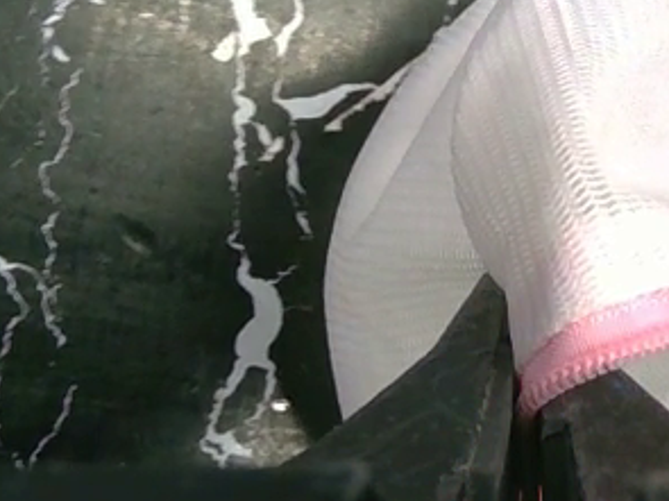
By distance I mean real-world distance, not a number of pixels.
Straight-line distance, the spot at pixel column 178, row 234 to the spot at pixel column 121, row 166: 0.018 m.
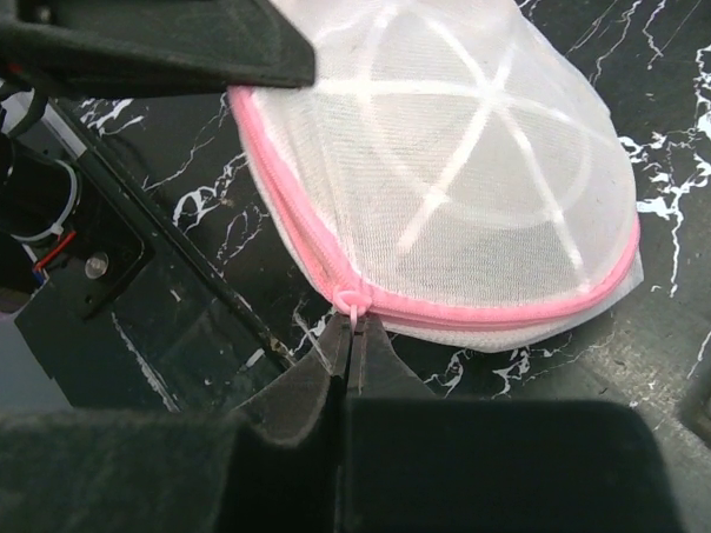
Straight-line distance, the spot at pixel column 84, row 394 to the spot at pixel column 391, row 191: 0.290 m.
